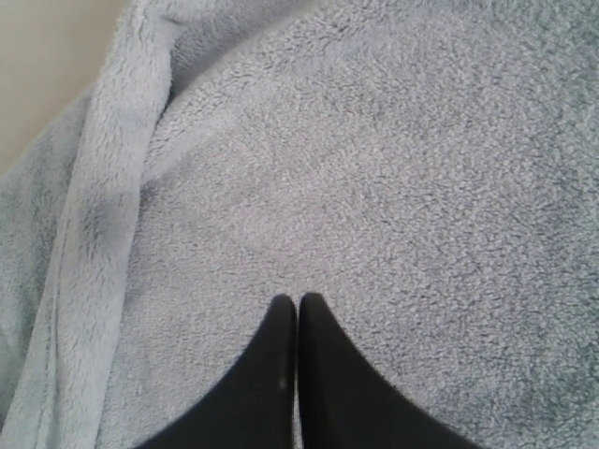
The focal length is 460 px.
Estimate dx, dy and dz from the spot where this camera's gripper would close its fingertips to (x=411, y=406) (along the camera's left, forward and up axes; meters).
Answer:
(-0.018, -0.050, 0.002)

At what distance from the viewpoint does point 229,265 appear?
0.204 metres

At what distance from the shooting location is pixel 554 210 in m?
0.146

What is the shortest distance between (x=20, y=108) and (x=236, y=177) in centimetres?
15.4

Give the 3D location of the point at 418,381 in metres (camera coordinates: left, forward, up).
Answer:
(-0.043, 0.166, -0.063)

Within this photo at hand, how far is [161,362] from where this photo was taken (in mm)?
223

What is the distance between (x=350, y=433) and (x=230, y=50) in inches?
6.82

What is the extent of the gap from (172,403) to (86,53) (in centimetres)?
18.3

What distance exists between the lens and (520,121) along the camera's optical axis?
151mm

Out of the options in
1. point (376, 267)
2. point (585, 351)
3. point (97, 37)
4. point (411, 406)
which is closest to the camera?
point (411, 406)

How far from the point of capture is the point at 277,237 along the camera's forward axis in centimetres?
19.3

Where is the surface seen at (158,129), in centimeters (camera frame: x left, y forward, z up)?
(6.3, 20.9, 3.4)

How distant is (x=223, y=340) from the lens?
206mm

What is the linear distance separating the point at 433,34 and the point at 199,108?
0.326 ft

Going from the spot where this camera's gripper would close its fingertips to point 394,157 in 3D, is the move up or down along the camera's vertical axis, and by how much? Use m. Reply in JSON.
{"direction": "up", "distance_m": 0.050}

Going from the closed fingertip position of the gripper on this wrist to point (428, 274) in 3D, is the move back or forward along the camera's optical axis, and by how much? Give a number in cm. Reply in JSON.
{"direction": "forward", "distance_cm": 4.5}

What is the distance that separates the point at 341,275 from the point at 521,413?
7.4 cm

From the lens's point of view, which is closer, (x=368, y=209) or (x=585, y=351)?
(x=585, y=351)

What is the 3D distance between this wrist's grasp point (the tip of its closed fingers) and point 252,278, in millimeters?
81

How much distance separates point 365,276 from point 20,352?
0.209 meters

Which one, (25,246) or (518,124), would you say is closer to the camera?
(518,124)

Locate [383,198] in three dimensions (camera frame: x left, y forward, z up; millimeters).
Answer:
(-32, 172, 3)

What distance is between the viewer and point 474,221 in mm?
157

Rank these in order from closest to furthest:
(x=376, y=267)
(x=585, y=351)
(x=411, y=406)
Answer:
(x=411, y=406)
(x=585, y=351)
(x=376, y=267)

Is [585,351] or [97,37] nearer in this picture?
[585,351]

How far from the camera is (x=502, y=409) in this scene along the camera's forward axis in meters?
0.154

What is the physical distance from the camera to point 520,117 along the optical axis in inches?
5.92
